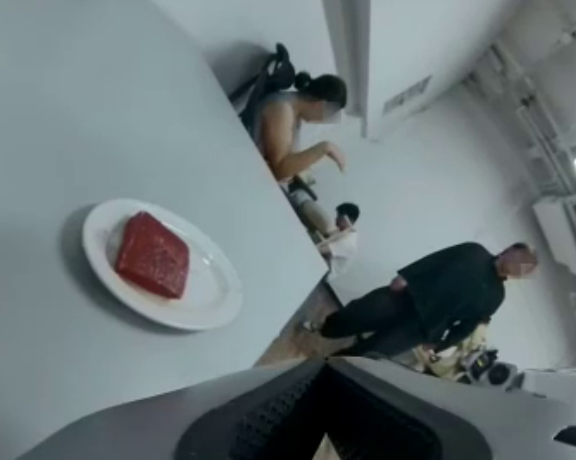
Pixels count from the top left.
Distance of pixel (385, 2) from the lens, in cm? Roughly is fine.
Measured from the camera, pixel (385, 2) is 90 cm away.
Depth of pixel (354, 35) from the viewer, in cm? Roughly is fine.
The camera is separated from pixel (354, 35) by 125 cm.
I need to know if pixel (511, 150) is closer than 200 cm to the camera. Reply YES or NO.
NO.
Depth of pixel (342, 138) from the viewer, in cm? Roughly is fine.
The depth of pixel (342, 138) is 272 cm.
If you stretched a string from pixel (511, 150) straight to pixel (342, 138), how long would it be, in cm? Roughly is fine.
A string stretched from pixel (511, 150) to pixel (342, 138) would measure 215 cm.
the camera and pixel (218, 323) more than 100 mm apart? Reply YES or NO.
YES.
